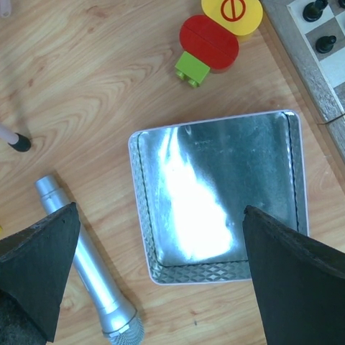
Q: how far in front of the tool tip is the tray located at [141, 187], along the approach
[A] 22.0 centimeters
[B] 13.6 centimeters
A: B
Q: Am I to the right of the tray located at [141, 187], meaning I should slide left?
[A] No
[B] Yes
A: B
